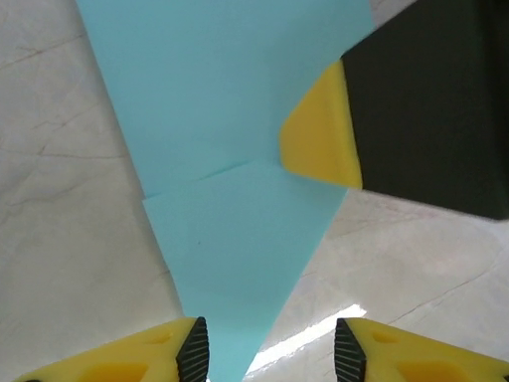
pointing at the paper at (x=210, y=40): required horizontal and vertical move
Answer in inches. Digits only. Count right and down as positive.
(-1.0, -2.2)

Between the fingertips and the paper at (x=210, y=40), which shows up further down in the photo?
the fingertips

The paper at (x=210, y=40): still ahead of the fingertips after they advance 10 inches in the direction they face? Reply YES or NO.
NO

